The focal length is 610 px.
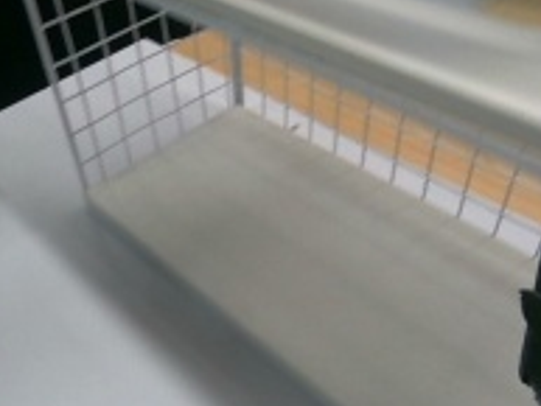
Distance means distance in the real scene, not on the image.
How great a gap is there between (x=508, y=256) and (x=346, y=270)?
0.321 feet

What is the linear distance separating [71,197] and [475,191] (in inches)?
11.53

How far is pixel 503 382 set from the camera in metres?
0.319

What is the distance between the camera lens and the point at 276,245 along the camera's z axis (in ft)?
1.312

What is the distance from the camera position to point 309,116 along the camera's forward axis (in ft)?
1.695

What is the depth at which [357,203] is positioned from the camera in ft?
1.402

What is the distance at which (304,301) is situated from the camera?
0.365m

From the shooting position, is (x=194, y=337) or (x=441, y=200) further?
(x=441, y=200)

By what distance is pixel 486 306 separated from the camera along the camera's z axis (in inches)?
14.06

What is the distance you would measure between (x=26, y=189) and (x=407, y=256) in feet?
0.946

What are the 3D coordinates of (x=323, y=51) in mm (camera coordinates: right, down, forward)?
(17, -50, 208)

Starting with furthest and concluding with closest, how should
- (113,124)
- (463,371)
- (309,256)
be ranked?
(113,124) → (309,256) → (463,371)

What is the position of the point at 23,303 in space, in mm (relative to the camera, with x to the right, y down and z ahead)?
(-160, 65, 377)

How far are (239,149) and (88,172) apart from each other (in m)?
0.121

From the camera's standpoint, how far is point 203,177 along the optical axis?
451 millimetres

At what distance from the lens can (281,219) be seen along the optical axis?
417 mm

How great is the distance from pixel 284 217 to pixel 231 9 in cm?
20.6

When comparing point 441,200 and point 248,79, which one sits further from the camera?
point 248,79

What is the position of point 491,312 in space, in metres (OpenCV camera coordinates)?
(0.123, 0.062, 0.354)

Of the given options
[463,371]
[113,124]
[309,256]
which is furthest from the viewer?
[113,124]

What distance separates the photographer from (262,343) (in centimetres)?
34.5

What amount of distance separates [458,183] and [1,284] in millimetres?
325

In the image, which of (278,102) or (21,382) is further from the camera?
(278,102)
